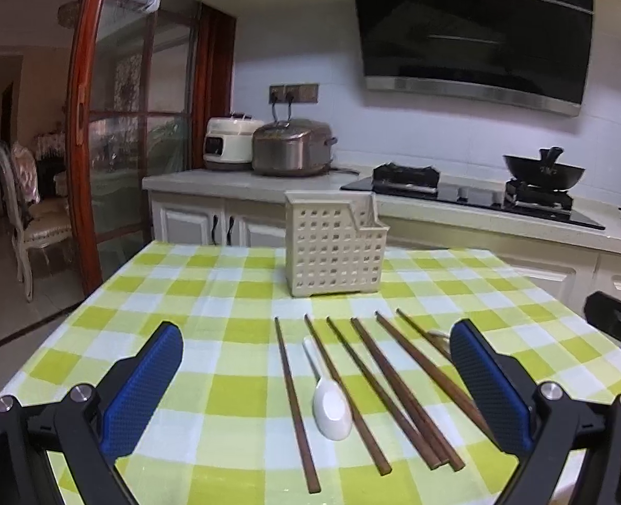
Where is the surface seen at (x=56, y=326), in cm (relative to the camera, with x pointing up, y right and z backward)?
(-45.7, -147.5, -141.4)

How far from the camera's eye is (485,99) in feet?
3.332

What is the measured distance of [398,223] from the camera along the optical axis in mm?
799

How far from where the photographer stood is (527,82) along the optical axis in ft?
2.862

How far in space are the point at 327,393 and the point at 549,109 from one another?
130.0cm

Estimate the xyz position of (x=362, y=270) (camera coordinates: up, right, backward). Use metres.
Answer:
(-0.028, 0.079, -0.491)

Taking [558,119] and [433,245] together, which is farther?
[558,119]

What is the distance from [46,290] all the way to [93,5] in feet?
6.307

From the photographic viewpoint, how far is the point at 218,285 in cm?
51.2

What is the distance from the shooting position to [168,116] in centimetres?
134.7

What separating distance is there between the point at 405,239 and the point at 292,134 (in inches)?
21.26

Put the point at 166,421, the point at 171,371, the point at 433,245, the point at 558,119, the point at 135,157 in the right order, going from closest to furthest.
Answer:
the point at 171,371 < the point at 166,421 < the point at 433,245 < the point at 558,119 < the point at 135,157

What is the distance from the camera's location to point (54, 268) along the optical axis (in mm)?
2070

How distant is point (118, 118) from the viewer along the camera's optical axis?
107.1 cm

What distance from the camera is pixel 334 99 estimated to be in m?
1.321

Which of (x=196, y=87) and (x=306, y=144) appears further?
(x=196, y=87)

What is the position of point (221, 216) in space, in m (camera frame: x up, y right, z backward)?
(0.116, -0.291, -1.023)

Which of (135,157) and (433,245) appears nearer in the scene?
(433,245)

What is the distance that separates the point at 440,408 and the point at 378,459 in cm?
9.0

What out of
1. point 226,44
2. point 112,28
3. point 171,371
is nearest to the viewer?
point 171,371

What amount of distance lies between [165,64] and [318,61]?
0.724m

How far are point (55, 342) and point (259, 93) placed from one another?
145.9 cm

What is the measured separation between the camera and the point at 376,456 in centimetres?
22.2
